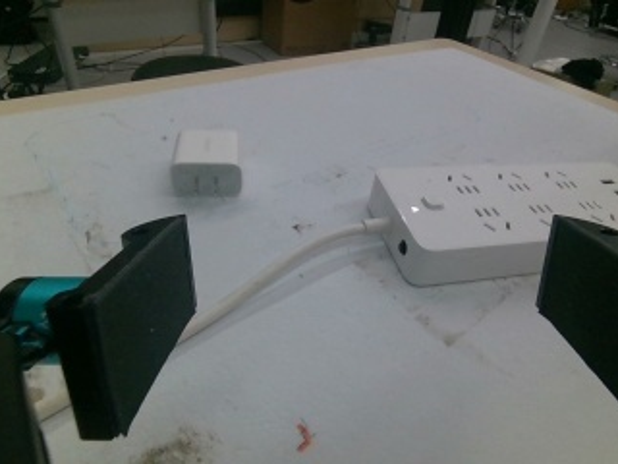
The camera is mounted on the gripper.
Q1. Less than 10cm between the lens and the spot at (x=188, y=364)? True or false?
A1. False

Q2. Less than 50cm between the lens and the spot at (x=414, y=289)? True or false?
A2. True

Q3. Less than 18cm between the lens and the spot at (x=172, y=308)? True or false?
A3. True

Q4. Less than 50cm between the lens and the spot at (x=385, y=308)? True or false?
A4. True

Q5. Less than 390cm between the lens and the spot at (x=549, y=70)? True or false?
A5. True

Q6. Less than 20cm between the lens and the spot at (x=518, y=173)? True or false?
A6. False

